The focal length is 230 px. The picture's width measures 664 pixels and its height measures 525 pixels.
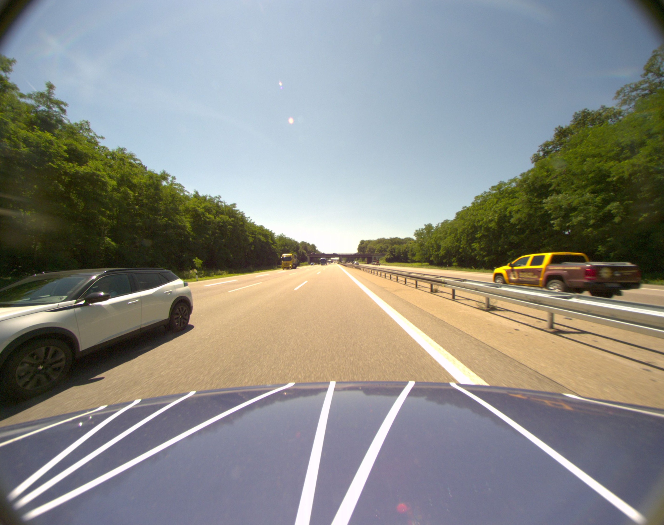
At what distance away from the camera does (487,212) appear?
38520 mm

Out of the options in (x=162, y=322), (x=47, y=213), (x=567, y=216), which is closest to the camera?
(x=162, y=322)

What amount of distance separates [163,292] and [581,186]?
113ft

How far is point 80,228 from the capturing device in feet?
68.9

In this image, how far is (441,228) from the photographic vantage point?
58.1m

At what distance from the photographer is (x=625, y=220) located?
70.2 ft

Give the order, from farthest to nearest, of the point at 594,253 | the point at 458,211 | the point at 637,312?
the point at 458,211
the point at 594,253
the point at 637,312

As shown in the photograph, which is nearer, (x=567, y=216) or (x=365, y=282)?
(x=365, y=282)

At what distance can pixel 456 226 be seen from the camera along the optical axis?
4929cm

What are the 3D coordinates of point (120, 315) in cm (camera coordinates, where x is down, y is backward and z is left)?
(86, -400, 365)

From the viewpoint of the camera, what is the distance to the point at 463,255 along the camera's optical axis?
5393cm

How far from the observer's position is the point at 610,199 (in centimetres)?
2166

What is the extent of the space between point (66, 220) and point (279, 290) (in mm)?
21136

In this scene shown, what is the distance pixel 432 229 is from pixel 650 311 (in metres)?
66.5

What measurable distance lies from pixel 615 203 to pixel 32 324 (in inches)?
1299

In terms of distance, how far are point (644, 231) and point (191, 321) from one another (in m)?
36.3

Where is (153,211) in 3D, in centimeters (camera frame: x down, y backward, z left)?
(-625, -2716, 2095)

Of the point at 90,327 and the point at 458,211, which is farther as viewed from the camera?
the point at 458,211

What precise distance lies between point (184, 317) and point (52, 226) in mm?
21465

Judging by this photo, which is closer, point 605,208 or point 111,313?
point 111,313

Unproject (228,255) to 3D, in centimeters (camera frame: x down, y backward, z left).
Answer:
(-178, -4158, 1864)

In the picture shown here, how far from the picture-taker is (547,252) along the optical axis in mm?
30561

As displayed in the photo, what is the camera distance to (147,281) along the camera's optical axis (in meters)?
4.93
